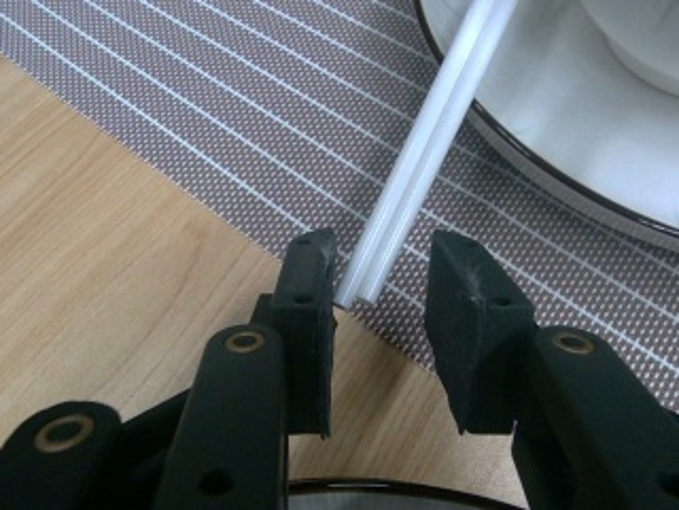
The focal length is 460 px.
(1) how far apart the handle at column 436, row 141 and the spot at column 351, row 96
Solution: Roughly 64 millimetres in a straight line.
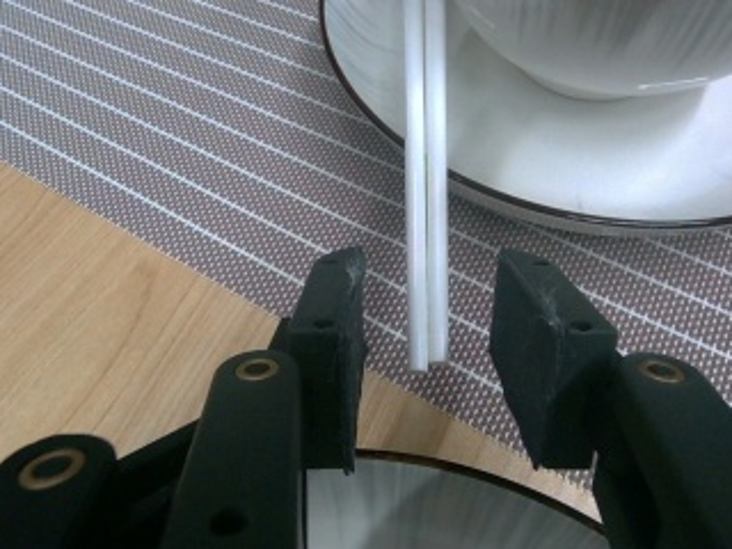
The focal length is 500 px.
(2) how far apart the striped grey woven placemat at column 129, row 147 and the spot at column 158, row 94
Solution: Roughly 26 millimetres in a straight line.
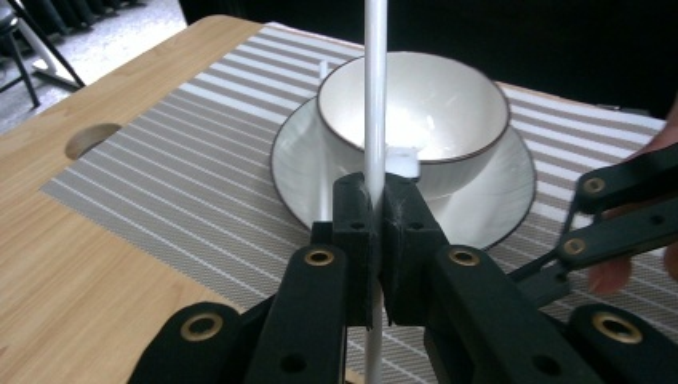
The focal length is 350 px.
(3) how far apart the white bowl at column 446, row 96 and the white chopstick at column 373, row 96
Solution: Roughly 168 millimetres in a straight line.
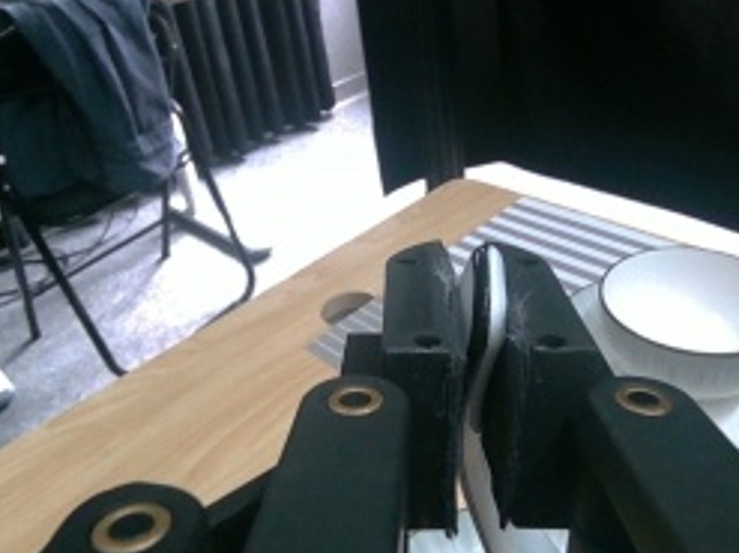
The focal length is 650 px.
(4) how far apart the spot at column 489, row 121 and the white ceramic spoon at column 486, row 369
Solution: Roughly 1659 millimetres in a straight line.
